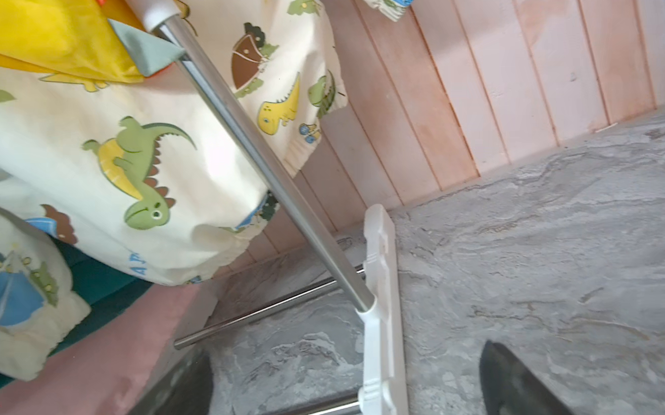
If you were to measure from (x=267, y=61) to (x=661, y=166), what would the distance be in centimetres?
44.2

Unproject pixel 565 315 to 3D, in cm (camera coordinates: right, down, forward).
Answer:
(21.2, 9.0, 30.6)

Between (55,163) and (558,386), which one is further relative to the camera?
(558,386)

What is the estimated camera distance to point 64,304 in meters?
0.309

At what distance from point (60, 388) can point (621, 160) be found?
68.3 cm

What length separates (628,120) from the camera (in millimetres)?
431

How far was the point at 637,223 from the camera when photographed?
0.328 m

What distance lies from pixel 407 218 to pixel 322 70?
290 mm

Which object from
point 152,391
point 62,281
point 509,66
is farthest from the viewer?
point 509,66

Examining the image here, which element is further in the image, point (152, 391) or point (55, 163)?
point (55, 163)

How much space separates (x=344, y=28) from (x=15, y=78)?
0.362 meters

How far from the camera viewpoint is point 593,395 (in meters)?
0.258

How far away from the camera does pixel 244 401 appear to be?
0.463m

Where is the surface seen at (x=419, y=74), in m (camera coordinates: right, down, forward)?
(0.126, -0.181, 0.470)

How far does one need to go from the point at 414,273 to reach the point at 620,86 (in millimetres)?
359

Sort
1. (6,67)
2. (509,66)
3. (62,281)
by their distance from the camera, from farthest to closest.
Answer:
1. (509,66)
2. (62,281)
3. (6,67)

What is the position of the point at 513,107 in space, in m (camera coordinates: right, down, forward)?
(0.260, -0.135, 0.461)

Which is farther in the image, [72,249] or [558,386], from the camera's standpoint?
[72,249]

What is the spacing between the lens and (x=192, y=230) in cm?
27.9

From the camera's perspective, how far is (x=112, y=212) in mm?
259

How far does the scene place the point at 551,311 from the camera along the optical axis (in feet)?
1.033

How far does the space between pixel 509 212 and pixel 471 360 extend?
18.7 centimetres

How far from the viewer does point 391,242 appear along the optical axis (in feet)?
1.595
